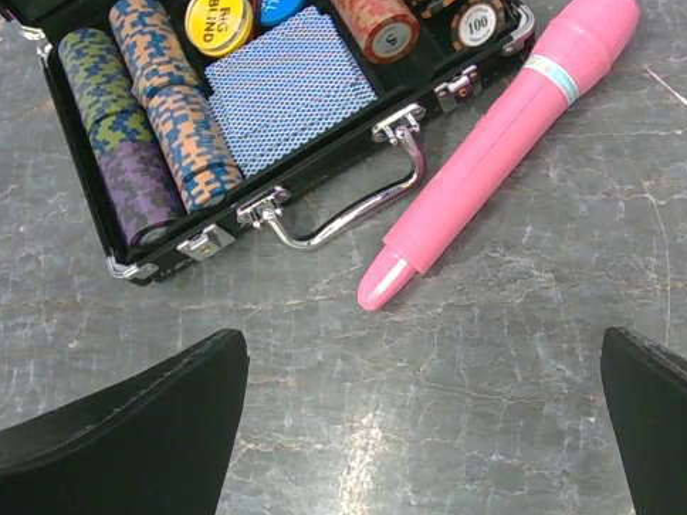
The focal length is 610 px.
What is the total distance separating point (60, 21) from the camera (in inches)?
18.76

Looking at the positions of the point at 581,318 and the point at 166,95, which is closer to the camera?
the point at 581,318

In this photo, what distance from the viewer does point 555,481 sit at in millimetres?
304

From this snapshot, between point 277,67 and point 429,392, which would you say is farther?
point 277,67

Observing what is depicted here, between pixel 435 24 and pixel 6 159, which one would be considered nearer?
pixel 435 24

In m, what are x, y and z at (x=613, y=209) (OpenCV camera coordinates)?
(0.156, -0.028, 0.337)

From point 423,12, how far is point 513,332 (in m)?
0.212

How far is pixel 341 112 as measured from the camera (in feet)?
1.271

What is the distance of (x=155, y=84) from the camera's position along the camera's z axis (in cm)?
41.8

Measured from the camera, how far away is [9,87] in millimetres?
535

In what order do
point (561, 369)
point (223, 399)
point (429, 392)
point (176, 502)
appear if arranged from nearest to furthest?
point (176, 502)
point (223, 399)
point (561, 369)
point (429, 392)

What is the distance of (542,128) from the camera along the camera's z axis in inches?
13.53

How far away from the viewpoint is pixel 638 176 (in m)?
0.338

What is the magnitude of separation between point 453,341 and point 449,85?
0.149 meters

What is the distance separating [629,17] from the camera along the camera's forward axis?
0.333 meters

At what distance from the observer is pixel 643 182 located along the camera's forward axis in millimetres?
335

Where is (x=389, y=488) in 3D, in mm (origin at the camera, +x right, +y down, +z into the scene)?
(26, 127, 333)

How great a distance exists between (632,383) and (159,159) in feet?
1.166

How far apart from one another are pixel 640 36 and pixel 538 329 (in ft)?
0.650

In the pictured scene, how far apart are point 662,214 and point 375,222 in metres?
0.170

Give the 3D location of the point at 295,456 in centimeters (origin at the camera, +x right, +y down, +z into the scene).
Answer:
(-2.6, 11.4, 35.7)

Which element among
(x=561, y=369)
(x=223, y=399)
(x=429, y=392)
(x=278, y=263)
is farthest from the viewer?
(x=278, y=263)

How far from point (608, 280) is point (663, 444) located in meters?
0.240
